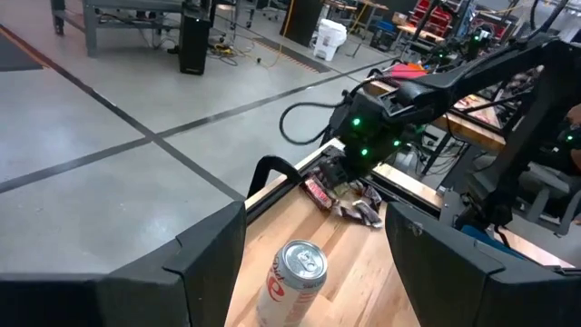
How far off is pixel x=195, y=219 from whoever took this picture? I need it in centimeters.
about 162.0 cm
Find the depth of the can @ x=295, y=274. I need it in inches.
about 12.6 in
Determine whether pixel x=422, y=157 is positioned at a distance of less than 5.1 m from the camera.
yes
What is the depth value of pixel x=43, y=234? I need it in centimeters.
about 129.4 cm
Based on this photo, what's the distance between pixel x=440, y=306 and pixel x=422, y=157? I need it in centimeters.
about 299.0 cm
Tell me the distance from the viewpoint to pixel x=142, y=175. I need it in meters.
about 1.768 m
